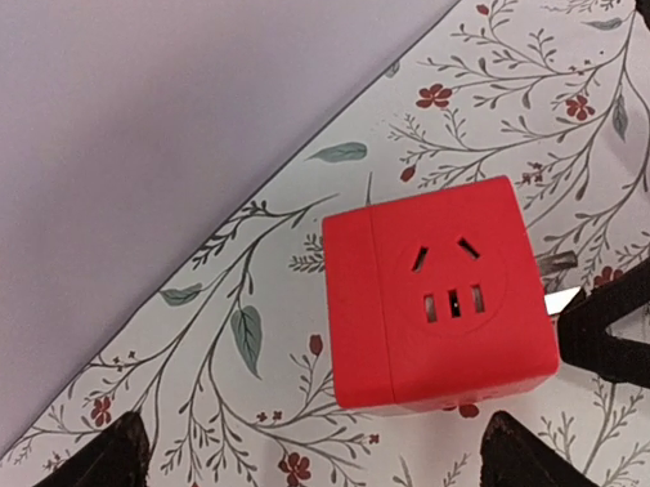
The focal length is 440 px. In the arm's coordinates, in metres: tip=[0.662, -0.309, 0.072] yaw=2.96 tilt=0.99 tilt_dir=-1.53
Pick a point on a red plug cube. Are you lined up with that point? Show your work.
Red plug cube: pixel (439, 320)
Going straight down, the gripper lands at: (374, 443)
Error right in the image ≈ 0.030 m
Error up in the image ≈ 0.030 m
Image right, in the arm's axes = (cos(yaw), sin(yaw)) = (cos(2.96), sin(2.96)) = (-0.984, 0.181)
Image up, in the arm's axes = (-sin(yaw), cos(yaw)) = (-0.181, -0.984)
Move = error right × image right + error up × image up = 0.030 × (-0.984, 0.181) + 0.030 × (-0.181, -0.984) = (-0.035, -0.024) m
New position = tip + move = (0.662, -0.309) + (-0.035, -0.024) = (0.627, -0.333) m
Distance to move = √((-0.035)² + (-0.024)²) = 0.042 m
Lined up (within 0.02 m)? 0.042 ≥ 0.02, so no
